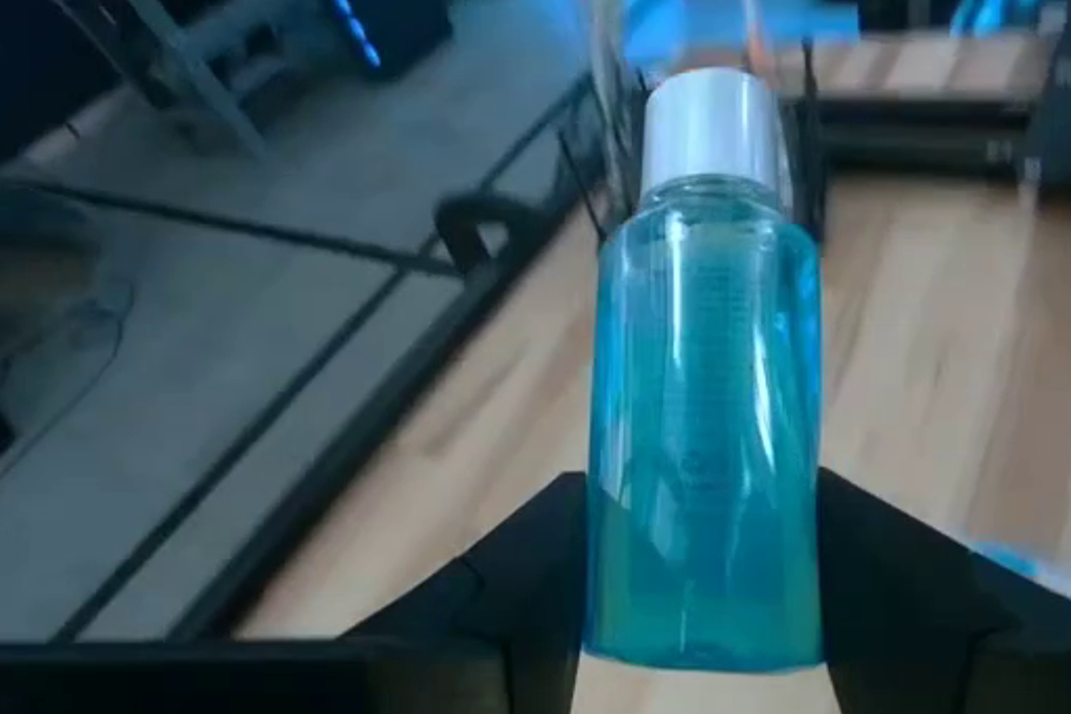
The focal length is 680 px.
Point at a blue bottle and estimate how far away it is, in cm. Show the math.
Location: (708, 409)
Edges: (701, 68), (701, 668)
Span in pixels = 668 − 68 = 600 px
Actual span ≈ 8.8 cm
Depth = focal length × actual span ÷ span in pixels = 680 × 8.8 ÷ 600 = 10.0 cm
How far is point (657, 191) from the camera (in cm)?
10.6
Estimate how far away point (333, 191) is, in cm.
260.6
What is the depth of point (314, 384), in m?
1.866
